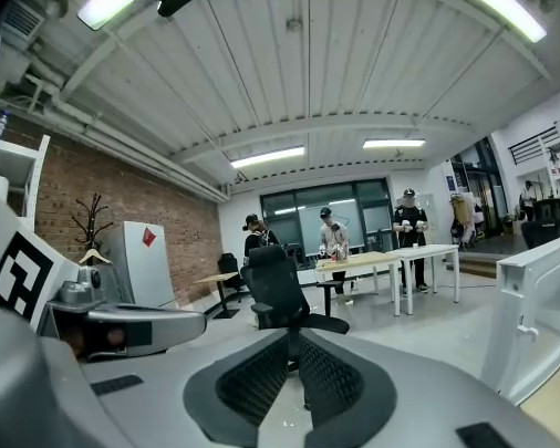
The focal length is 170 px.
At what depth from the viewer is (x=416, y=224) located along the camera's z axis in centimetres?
187.2

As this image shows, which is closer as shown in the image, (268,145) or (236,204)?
(268,145)

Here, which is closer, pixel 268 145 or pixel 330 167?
pixel 268 145

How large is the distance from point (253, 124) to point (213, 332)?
3.142 meters

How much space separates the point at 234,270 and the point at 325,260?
8.138ft

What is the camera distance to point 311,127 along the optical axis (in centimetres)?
229.3

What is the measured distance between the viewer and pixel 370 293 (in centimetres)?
248.2

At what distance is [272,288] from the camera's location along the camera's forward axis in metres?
1.303

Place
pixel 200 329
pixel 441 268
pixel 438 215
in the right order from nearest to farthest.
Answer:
pixel 200 329, pixel 441 268, pixel 438 215

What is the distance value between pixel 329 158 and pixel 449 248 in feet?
9.699

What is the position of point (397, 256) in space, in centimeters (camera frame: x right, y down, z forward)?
(131.9, 33.1, 159.4)

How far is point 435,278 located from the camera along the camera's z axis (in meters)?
1.854

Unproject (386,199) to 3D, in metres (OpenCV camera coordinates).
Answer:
(2.864, -0.730, 4.048)

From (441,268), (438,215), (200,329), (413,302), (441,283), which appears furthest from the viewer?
(438,215)

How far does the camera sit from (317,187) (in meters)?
4.363

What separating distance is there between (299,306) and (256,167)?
3.130 metres

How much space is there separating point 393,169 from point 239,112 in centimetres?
379.7

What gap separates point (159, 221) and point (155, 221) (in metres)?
0.089

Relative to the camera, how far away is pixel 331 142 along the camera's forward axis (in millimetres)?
2986

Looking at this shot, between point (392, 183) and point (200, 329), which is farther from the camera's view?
point (392, 183)

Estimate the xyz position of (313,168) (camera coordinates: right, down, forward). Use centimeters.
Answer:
(81.5, -138.5, 406.5)

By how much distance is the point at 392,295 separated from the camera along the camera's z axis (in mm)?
1993

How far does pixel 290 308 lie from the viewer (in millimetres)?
1270
